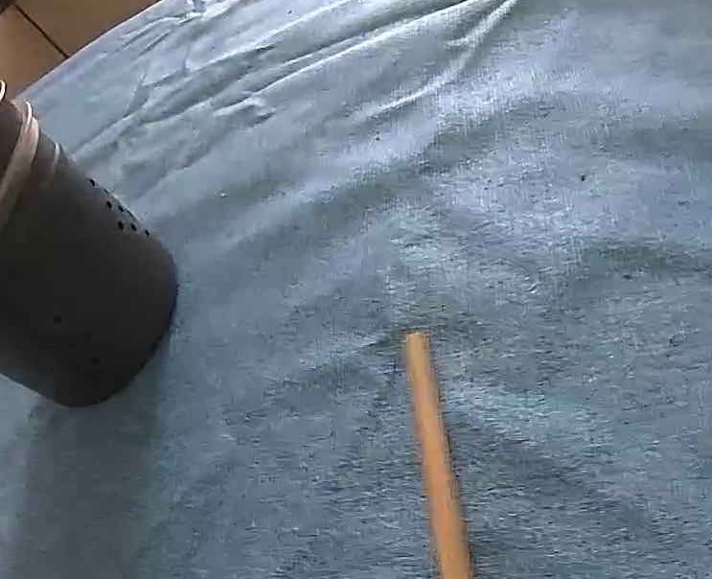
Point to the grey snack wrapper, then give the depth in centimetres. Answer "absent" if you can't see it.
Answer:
absent
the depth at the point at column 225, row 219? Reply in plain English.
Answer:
From where the picture was taken, the point at column 225, row 219 is about 22.5 centimetres away.
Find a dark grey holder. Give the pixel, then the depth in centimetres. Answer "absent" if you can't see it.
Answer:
column 53, row 289, 16.7 centimetres
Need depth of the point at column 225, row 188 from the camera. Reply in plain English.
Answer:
Seen from the camera, the point at column 225, row 188 lies at a depth of 23.7 centimetres.
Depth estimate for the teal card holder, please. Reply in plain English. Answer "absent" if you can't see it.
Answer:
absent
